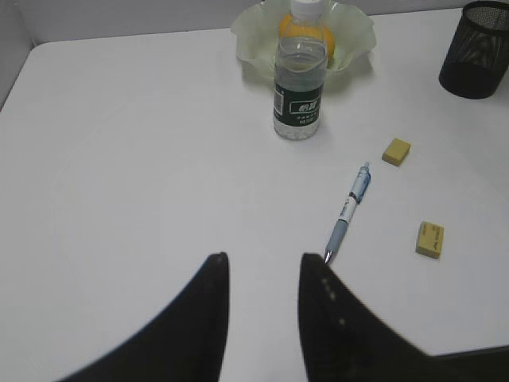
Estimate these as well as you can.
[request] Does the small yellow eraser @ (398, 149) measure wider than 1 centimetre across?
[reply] yes
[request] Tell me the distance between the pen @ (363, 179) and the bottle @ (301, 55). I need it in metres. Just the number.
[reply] 0.154
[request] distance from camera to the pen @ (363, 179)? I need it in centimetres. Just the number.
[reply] 44.5
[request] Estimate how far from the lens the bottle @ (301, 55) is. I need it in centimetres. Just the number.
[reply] 41.9
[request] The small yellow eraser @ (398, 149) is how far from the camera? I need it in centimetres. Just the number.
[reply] 47.0
